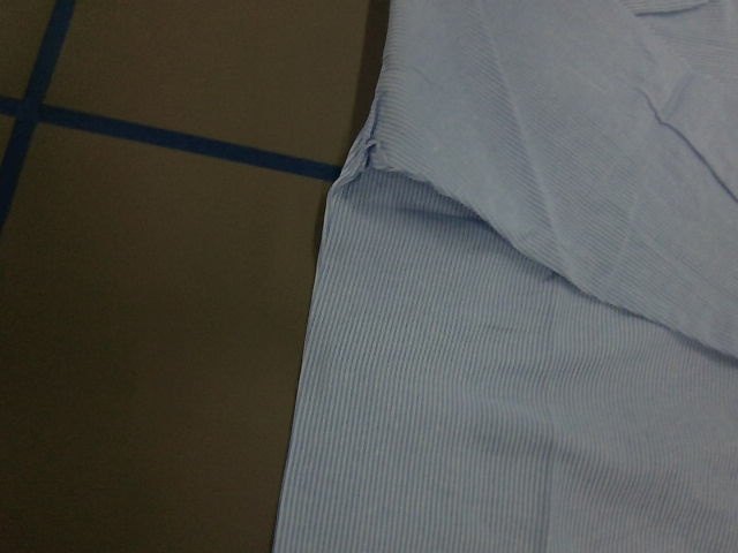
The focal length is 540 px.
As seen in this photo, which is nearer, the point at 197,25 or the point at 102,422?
the point at 102,422

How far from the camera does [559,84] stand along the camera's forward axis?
304 millimetres

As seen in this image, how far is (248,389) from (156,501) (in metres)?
0.060

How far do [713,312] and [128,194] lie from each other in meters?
0.313

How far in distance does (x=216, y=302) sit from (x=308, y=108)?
0.111 metres

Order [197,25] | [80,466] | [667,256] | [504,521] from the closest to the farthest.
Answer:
[80,466]
[504,521]
[197,25]
[667,256]

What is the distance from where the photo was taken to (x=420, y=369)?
0.260 metres

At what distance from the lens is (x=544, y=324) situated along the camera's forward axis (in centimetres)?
27.7

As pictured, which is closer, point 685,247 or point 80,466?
point 80,466

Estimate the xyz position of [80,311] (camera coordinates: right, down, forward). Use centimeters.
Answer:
(-13.0, 1.4, 24.1)

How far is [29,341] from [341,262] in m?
0.144

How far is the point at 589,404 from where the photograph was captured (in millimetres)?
273

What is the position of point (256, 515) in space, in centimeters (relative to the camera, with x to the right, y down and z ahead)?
(-5.0, 10.5, 23.8)

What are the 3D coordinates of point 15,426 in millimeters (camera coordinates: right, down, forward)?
(-151, 63, 228)

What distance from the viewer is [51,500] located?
22.5 cm

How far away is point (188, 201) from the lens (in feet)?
0.850

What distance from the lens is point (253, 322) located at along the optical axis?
253mm

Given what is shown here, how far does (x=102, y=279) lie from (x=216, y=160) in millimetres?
78

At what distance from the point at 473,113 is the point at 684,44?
0.500 feet

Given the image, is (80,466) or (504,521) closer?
(80,466)

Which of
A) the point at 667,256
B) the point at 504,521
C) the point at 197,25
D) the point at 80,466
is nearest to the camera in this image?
the point at 80,466

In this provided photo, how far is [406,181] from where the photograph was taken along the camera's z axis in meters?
0.276

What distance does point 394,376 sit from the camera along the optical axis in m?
0.257
